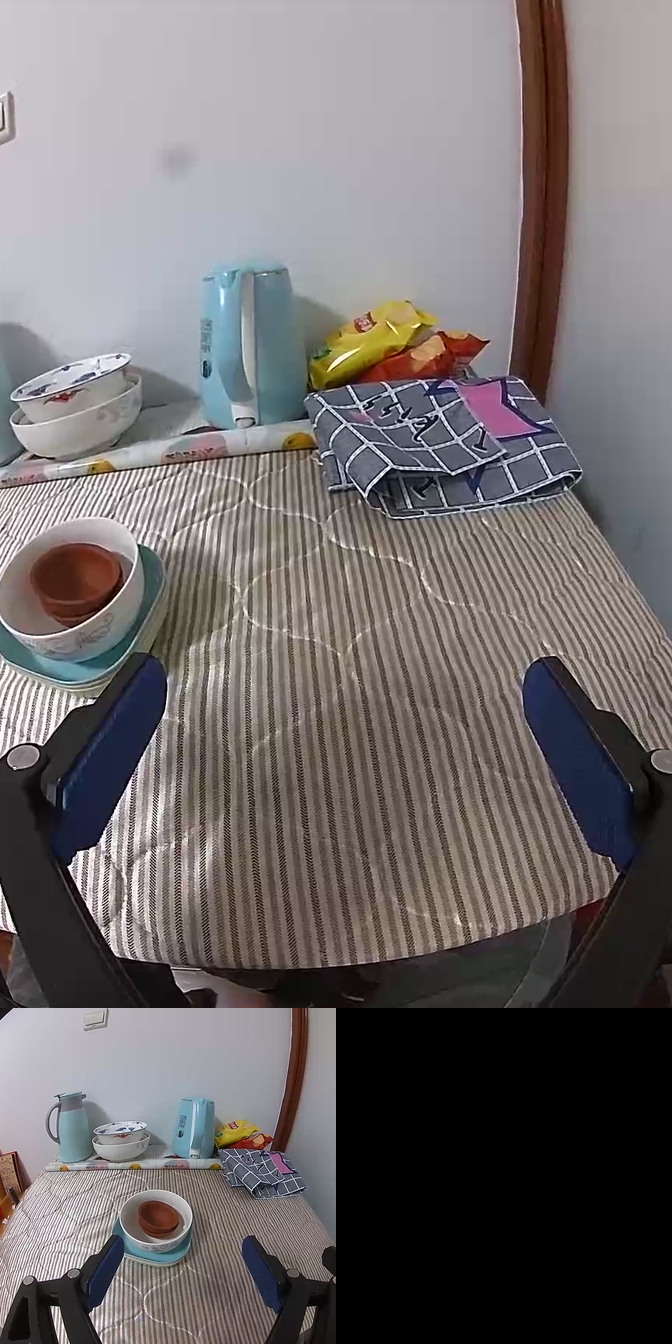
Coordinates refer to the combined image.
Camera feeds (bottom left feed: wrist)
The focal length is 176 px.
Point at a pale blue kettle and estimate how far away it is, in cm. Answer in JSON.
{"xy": [195, 1128], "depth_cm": 45.9}
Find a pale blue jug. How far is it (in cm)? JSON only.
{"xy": [72, 1127], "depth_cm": 45.4}
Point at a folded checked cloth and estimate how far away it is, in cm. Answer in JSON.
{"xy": [263, 1172], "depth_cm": 50.5}
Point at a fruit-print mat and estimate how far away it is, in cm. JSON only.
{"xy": [134, 1165], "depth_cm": 50.4}
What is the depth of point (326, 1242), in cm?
34.2
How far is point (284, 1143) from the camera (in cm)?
70.5
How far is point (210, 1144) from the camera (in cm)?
56.7
